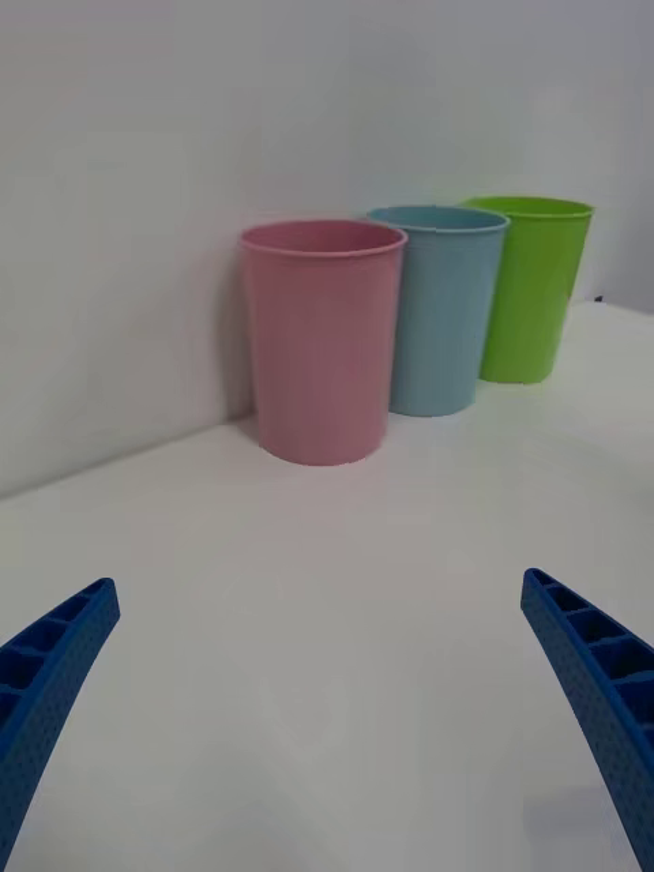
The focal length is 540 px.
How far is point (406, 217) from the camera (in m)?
0.662
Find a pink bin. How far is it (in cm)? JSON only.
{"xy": [320, 316], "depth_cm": 48.3}
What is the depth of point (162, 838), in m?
0.278
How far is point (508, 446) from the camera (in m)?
0.612
